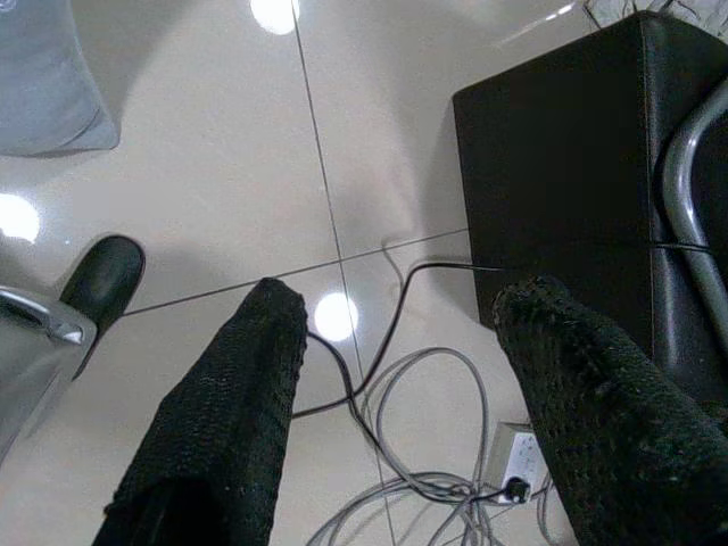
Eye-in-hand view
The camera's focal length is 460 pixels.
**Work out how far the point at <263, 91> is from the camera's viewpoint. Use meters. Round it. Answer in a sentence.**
That's 0.64 m.

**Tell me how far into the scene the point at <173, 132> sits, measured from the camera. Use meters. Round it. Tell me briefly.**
Depth: 0.60 m.

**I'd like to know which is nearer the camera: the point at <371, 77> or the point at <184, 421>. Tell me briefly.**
Going with the point at <184, 421>.

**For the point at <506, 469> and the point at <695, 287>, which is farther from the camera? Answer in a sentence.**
It's the point at <506, 469>.

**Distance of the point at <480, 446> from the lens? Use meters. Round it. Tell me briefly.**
Approximately 0.84 m.

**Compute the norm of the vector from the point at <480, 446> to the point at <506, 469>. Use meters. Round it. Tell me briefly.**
Close to 0.06 m.

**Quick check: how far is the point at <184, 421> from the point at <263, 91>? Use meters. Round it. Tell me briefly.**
About 0.65 m.

